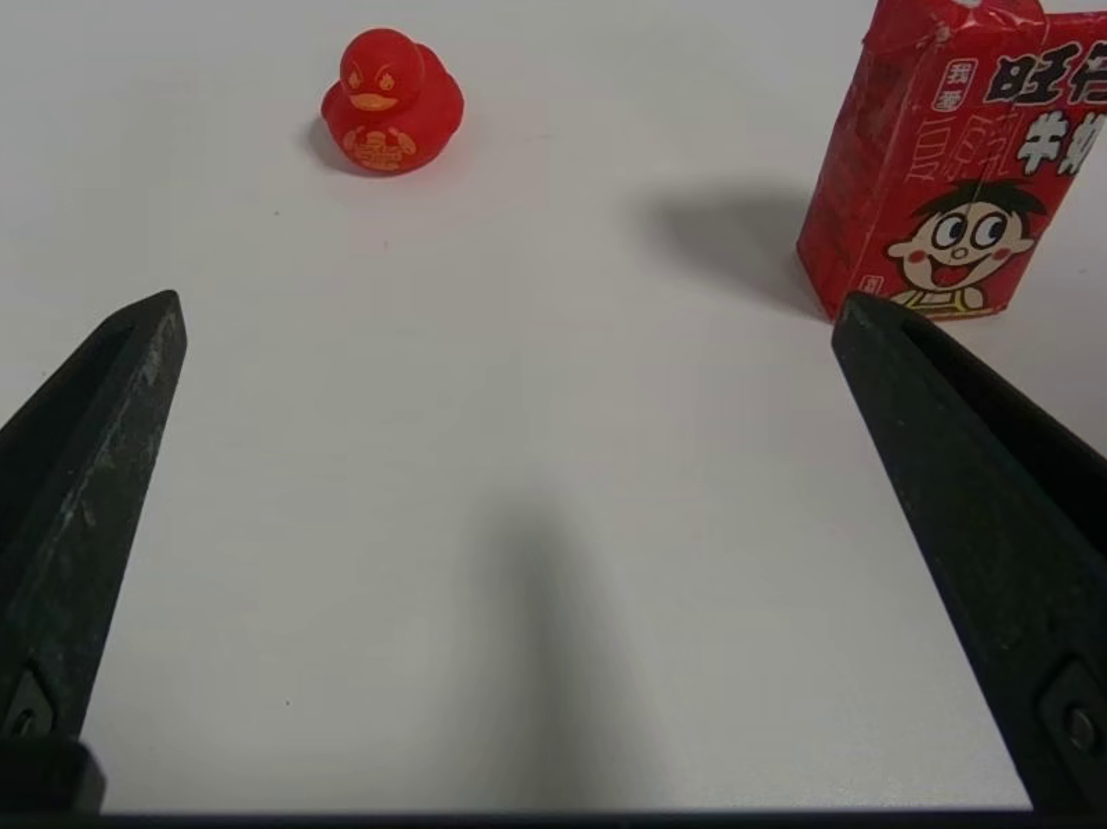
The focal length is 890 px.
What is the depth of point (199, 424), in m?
0.270
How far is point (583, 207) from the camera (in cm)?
32.8
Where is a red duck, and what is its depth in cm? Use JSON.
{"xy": [391, 105], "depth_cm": 32.6}
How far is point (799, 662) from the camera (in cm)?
21.1
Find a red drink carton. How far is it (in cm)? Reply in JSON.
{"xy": [969, 131], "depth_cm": 22.8}
